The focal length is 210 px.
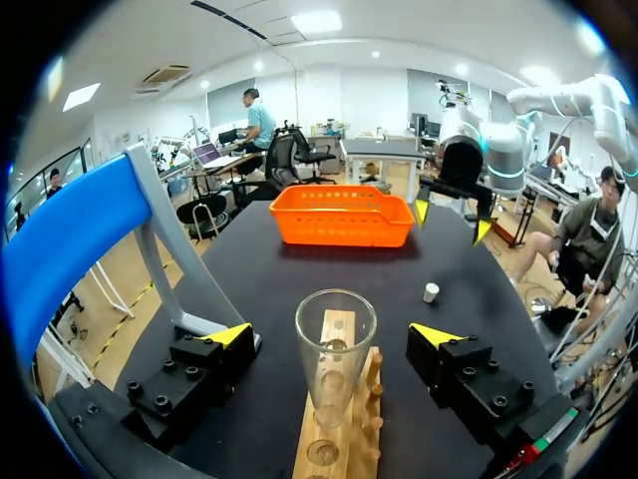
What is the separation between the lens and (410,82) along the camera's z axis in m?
3.521

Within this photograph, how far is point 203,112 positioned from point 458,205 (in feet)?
21.709

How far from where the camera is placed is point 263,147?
2148 millimetres

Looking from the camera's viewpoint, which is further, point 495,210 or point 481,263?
point 495,210

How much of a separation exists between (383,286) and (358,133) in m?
4.928

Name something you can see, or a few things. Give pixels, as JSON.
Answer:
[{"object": "clear test tube", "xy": [336, 344]}]

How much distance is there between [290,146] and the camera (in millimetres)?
1680

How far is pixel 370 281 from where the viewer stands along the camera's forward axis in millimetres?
357

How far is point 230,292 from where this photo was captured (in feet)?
1.115

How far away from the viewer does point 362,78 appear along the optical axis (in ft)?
11.796

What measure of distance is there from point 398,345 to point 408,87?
544.3 centimetres

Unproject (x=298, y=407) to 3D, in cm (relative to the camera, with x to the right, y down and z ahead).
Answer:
(-3.4, 17.8, 18.8)

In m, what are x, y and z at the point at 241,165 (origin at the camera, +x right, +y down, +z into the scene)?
(-1.013, -0.977, 2.172)

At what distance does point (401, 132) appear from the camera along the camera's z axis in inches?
167.95

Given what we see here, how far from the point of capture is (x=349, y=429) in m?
0.153

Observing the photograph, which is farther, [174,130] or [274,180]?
[174,130]

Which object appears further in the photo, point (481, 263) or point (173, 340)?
point (481, 263)

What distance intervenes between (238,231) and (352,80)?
4.966m
